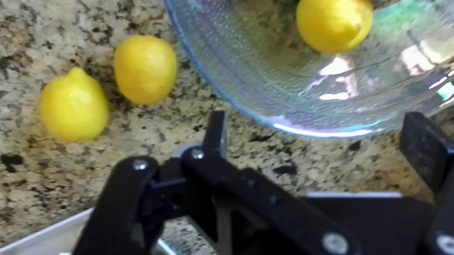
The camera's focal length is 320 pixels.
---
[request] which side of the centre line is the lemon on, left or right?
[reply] left
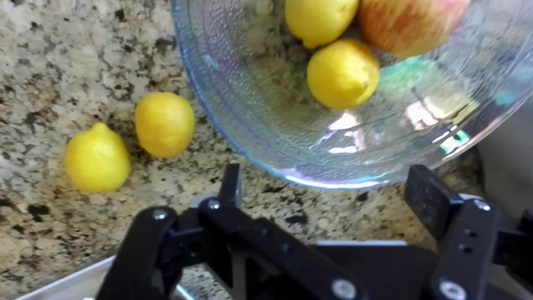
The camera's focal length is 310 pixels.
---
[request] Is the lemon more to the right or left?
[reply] left
